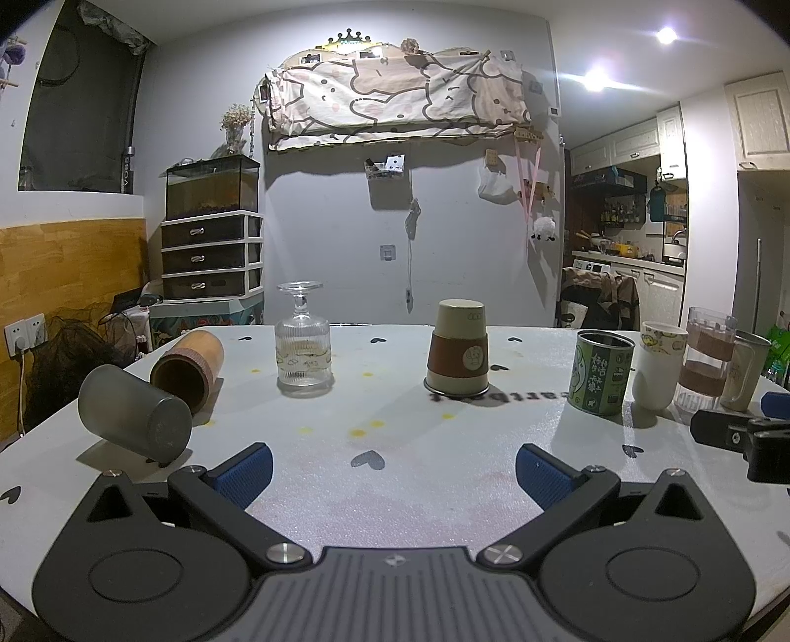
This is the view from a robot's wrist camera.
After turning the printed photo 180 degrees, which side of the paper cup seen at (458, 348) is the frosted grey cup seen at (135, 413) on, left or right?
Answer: right
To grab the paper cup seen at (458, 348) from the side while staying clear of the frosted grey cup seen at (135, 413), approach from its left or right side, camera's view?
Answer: right
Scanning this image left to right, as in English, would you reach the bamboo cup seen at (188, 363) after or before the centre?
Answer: before
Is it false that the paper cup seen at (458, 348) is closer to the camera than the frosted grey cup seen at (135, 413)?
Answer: yes
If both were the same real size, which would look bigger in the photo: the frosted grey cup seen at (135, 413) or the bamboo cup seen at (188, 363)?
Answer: the frosted grey cup
